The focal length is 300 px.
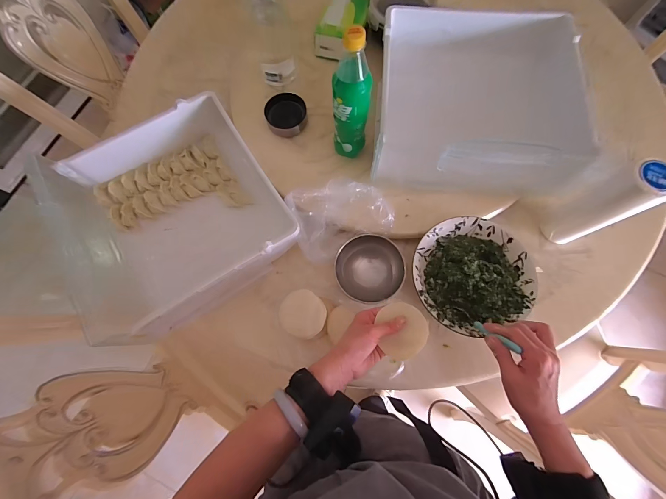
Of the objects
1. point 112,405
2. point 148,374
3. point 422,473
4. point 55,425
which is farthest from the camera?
point 148,374

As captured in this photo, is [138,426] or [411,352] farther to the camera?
[138,426]

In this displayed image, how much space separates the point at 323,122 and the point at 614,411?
885mm

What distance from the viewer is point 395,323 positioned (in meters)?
0.425

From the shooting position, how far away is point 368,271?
541mm

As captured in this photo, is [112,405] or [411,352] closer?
[411,352]

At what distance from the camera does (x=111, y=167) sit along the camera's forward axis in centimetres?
58.9

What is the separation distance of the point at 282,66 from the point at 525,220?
0.603m

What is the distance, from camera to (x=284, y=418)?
0.343 m

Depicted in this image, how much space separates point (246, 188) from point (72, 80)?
2.235 feet

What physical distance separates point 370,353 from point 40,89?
5.765ft

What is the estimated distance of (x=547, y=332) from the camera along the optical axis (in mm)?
396

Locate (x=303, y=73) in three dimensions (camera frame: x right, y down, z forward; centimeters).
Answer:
(-6.7, -40.7, 68.0)

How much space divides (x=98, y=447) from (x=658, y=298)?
168.3 cm

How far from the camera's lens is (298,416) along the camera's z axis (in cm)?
34.5

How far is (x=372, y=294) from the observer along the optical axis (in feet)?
1.774

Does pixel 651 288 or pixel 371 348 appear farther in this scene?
pixel 651 288

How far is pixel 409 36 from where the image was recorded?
60.8 centimetres

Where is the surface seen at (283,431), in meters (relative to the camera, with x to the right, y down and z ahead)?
(-0.056, 0.207, 0.335)

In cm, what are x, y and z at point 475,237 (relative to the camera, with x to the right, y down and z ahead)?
(26.9, -2.2, 55.7)

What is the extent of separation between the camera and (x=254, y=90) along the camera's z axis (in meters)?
0.655

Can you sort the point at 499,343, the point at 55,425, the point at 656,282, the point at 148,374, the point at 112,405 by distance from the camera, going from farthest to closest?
the point at 656,282
the point at 148,374
the point at 112,405
the point at 55,425
the point at 499,343

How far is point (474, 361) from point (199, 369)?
0.650 metres
